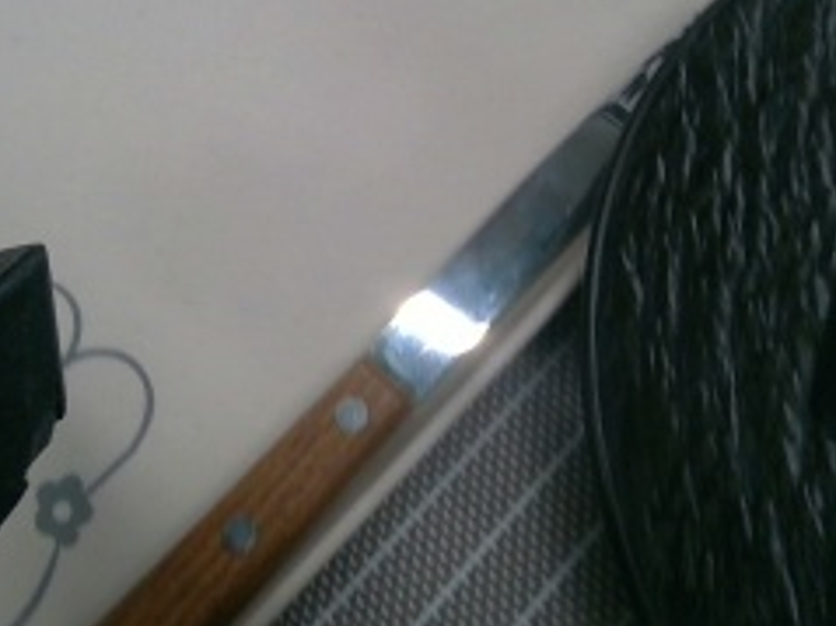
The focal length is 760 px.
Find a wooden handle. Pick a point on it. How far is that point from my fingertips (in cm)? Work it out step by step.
Where the fingertips would meet: at (422, 267), depth ≈ 11.2 cm
Wooden handle: at (190, 596), depth ≈ 12.5 cm
Ahead = object depth - fingertip depth = 12.5 - 11.2 = 1.3 cm
Right of the fingertips ≈ -3.7 cm
Down from the fingertips ≈ 5.5 cm
Total distance = √(ahead² + right² + down²) = √(1.3² + (-3.7)² + 5.5²) = 6.8 cm
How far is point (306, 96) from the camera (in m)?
0.172
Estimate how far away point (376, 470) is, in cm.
13.1
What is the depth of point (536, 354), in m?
0.150
